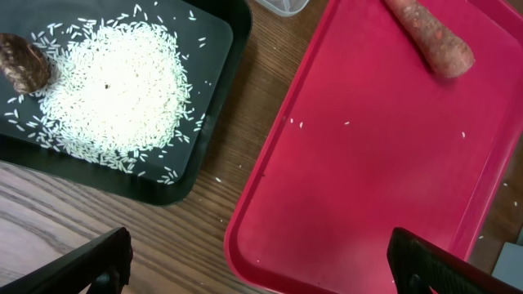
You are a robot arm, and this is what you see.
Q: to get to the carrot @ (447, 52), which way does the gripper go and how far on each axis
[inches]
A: right by 7.8; up by 1.6; forward by 9.0
